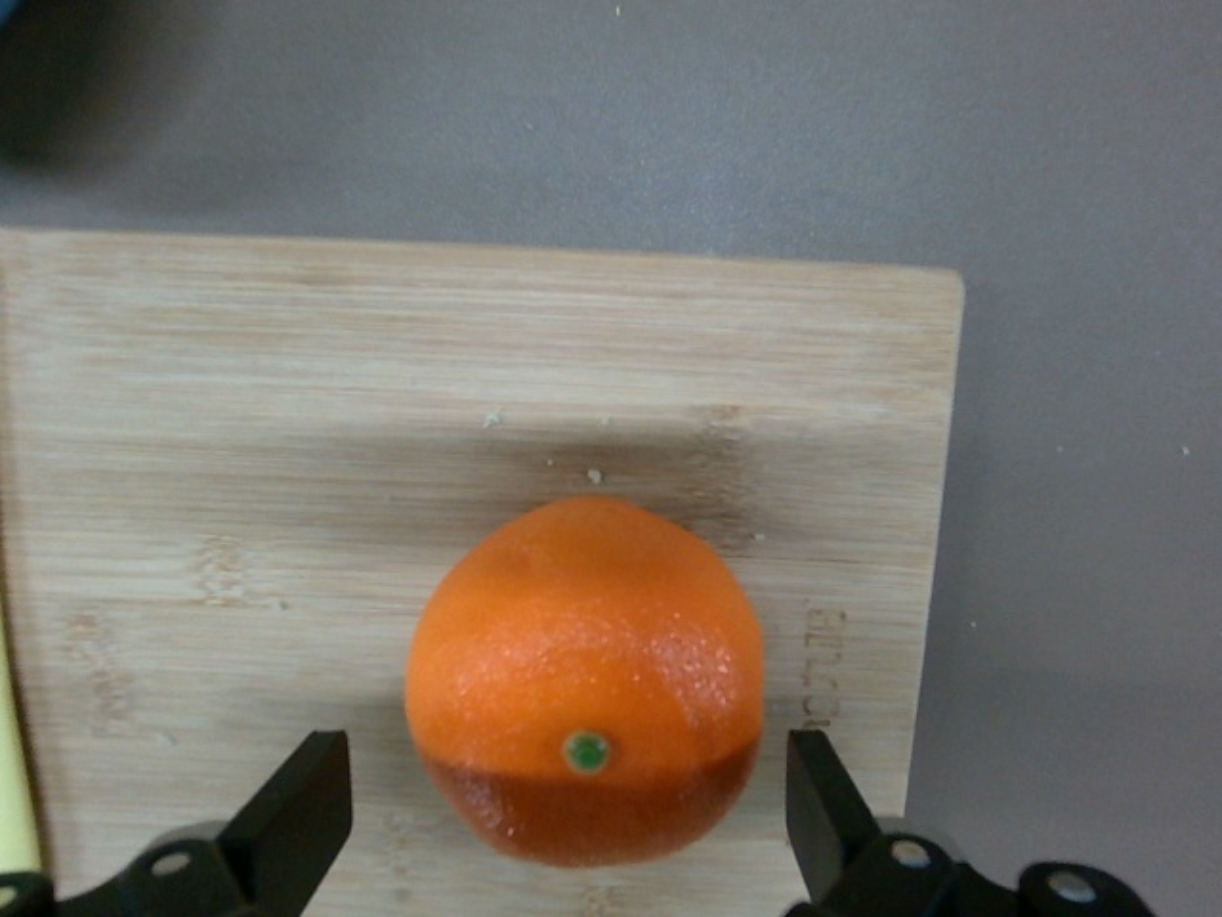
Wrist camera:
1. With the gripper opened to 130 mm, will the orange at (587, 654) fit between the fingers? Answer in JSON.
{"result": true}
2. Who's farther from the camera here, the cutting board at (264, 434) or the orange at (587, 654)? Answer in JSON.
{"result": "cutting board"}
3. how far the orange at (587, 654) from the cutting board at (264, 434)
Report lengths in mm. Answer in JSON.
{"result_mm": 105}
